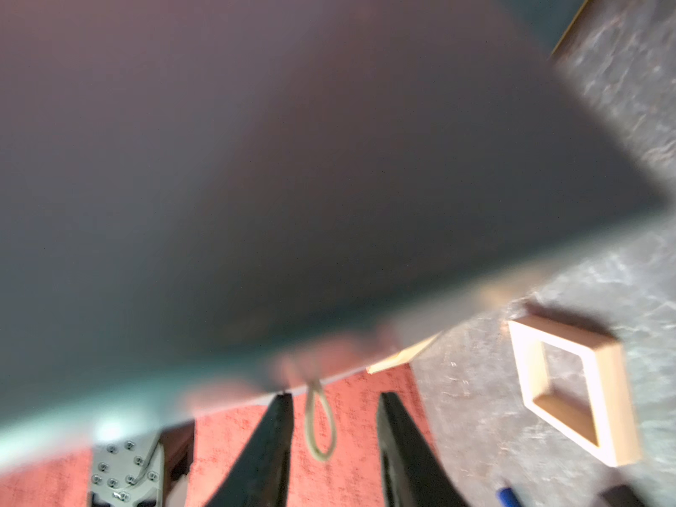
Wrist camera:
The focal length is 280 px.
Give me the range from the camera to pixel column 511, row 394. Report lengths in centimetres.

Around 29.5 centimetres.

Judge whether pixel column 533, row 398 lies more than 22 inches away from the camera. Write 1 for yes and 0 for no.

0

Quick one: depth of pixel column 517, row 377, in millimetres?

Around 280 millimetres.

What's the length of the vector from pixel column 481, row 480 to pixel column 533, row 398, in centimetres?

Around 24.6 centimetres.

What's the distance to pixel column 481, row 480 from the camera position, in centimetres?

Around 40.2 centimetres.

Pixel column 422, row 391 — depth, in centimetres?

Around 59.1 centimetres.

